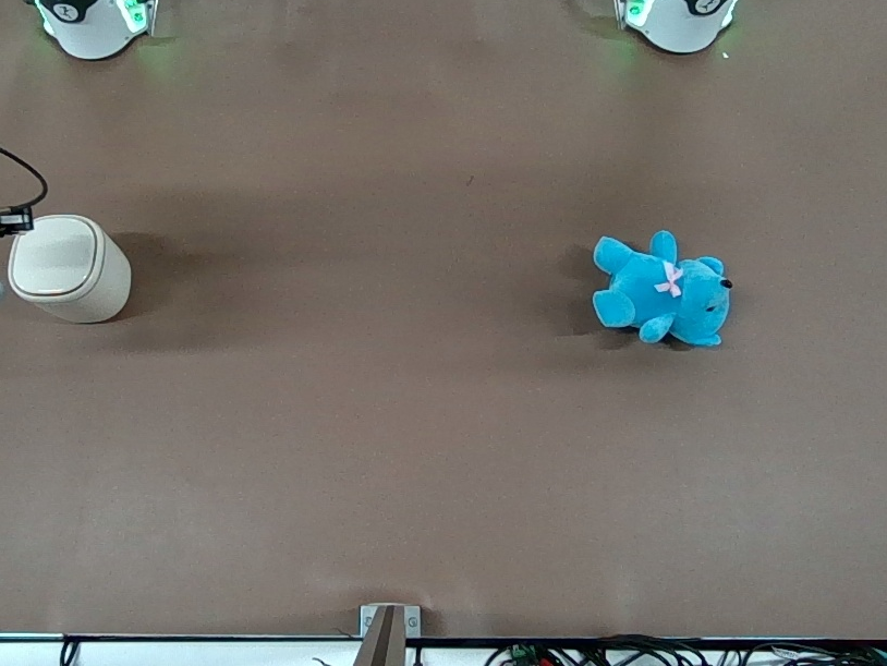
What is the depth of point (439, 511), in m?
1.01
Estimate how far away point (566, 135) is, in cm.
122.3
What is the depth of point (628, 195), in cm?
117.4
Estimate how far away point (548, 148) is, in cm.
121.4
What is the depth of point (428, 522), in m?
1.01
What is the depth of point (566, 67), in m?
1.27
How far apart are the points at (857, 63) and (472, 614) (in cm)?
113.8
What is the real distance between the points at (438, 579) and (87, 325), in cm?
64.7
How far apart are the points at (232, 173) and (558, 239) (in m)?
0.55
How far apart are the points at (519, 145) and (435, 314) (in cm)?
33.2
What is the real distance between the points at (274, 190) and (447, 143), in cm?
30.3
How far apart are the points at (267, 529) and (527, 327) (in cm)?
48.2
